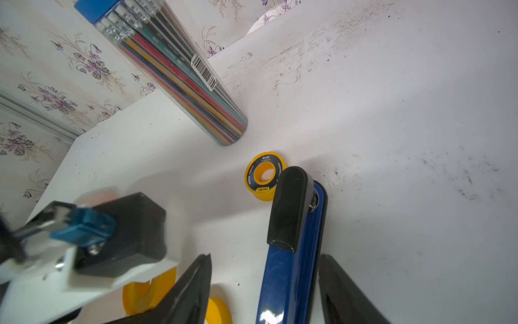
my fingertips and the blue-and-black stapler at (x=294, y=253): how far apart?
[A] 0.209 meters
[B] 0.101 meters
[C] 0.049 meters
C
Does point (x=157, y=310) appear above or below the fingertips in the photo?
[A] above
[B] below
B
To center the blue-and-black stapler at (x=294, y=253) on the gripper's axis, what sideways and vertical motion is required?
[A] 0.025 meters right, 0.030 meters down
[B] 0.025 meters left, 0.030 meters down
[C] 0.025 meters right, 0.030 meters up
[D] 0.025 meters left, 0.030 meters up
A
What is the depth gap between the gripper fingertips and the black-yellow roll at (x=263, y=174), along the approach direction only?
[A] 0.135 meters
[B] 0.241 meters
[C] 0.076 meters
A
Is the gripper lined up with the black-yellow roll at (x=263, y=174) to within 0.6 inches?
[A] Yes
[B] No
B
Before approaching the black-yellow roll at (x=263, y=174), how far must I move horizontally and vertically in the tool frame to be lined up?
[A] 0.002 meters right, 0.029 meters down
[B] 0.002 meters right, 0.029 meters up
A
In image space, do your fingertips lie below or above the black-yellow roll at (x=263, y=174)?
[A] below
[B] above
A
